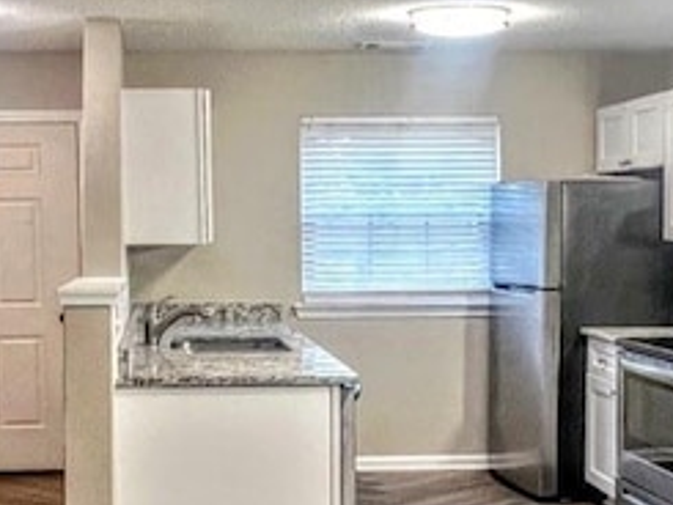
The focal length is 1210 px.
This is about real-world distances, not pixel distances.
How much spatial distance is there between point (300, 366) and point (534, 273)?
1.99 m

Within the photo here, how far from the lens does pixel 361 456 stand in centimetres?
649

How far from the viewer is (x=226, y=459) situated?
3989mm

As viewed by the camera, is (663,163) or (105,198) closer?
(105,198)

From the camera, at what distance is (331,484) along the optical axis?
4.03 m

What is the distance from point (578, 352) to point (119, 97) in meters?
2.48

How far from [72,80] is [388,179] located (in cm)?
176

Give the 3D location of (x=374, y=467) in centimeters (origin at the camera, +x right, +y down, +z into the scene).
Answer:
(21, 117, 650)

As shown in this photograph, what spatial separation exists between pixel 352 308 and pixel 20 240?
1.84 metres

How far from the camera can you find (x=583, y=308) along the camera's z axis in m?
5.77

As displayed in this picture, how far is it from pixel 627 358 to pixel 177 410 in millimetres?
2169

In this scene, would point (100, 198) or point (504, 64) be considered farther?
point (504, 64)

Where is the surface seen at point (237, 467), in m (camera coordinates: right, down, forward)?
(-0.33, 0.72, 3.99)

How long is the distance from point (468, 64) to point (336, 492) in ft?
10.3

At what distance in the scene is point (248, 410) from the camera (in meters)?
3.99

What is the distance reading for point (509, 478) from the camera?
615cm

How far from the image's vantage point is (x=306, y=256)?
6.48m

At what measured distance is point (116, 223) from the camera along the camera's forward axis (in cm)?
462

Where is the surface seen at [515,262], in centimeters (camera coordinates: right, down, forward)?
(88, 5, 607)

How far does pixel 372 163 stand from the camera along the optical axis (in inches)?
257
